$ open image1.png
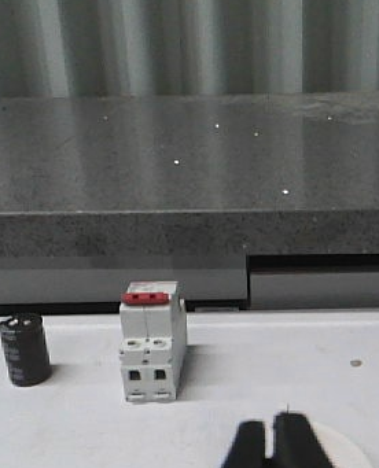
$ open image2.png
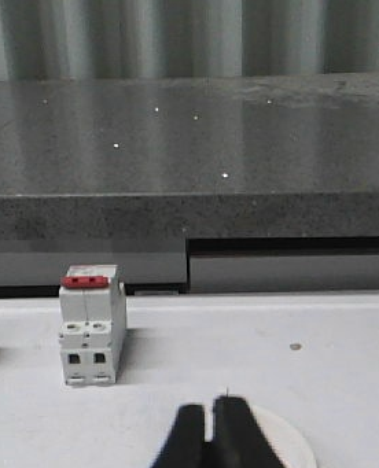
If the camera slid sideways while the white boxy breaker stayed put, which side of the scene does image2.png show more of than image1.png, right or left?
right

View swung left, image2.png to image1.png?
yes

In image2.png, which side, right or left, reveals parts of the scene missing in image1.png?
right

